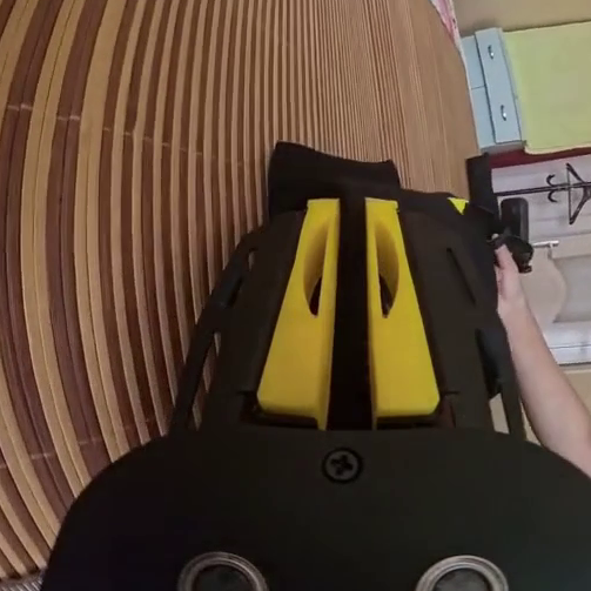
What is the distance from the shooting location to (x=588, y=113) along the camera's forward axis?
1.334 metres

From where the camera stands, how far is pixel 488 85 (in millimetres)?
1565

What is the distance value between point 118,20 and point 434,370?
0.443 feet

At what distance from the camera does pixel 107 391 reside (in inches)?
3.37

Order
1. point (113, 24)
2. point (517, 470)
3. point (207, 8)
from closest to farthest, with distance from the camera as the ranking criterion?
point (517, 470)
point (113, 24)
point (207, 8)

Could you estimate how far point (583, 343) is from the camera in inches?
76.07

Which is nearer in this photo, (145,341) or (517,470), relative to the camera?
(517,470)

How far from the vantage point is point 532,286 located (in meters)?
2.077

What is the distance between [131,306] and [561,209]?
2641mm

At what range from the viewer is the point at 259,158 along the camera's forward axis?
5.41 inches

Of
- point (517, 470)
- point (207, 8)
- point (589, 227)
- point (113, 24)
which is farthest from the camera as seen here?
point (589, 227)

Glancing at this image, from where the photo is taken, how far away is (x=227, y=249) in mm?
127

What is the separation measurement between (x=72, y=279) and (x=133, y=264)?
0.065ft

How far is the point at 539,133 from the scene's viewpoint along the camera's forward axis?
5.092 feet

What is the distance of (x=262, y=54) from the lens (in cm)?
13.3

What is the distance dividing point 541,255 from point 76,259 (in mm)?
2661

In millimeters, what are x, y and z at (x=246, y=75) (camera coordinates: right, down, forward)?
(-26, -95, 125)

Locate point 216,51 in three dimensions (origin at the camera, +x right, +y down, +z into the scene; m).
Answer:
(-0.037, -0.096, 0.110)

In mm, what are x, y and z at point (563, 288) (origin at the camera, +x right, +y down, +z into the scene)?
(1955, 61, 1945)

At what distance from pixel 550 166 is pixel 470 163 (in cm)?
166.4

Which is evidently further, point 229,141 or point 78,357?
point 229,141

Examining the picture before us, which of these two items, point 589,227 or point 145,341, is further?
point 589,227

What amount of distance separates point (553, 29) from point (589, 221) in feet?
4.710
